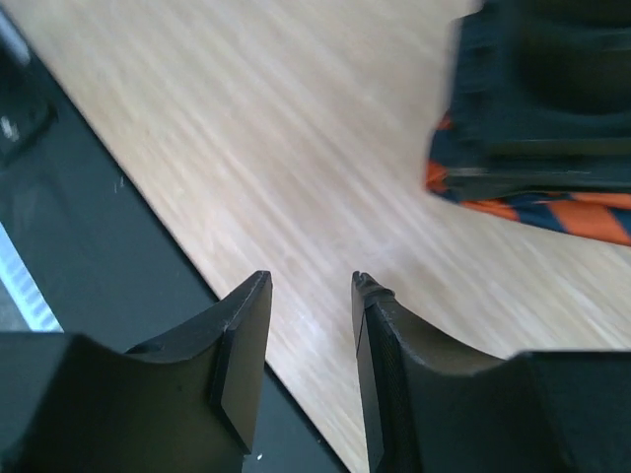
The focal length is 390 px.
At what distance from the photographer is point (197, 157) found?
283mm

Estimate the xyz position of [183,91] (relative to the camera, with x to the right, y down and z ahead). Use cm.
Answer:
(-10.2, -11.1, 29.4)

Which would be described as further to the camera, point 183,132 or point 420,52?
point 183,132

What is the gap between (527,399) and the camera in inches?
1.34

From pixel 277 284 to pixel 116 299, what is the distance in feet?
0.41

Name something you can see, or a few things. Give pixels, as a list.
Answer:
- striped tie [581,212]

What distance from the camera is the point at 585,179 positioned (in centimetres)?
14.4

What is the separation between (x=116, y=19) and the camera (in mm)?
320

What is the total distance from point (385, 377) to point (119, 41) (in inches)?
13.76

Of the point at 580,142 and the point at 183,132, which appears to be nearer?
the point at 580,142

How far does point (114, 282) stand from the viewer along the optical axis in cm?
28.3

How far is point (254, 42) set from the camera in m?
0.28

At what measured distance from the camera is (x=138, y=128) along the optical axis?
0.30 metres

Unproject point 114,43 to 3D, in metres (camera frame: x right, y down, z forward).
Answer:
(-0.167, -0.159, 0.316)

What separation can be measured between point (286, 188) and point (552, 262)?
16.9cm

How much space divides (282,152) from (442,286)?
13.8 centimetres

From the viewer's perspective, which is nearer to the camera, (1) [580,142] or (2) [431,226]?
(1) [580,142]

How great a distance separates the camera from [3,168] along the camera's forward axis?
1.063 ft
